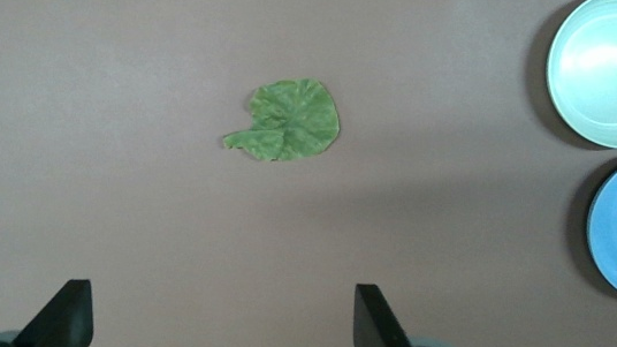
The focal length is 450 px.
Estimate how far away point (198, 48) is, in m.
0.576
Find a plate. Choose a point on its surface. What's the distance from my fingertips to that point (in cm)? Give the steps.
Where the fingertips would meet: pixel (224, 305), depth ≈ 16.4 cm
Plate: pixel (583, 59), depth ≈ 55.7 cm
Forward = object depth − fingertip depth = 55.7 − 16.4 = 39.3 cm
Right of the fingertips ≈ 42.7 cm
Down from the fingertips ≈ -15.9 cm
Straight-line distance = √(forward² + right² + down²) = √(39.3² + 42.7² + (-15.9)²) = 60.2 cm
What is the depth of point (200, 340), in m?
0.589
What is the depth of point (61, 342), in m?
0.128
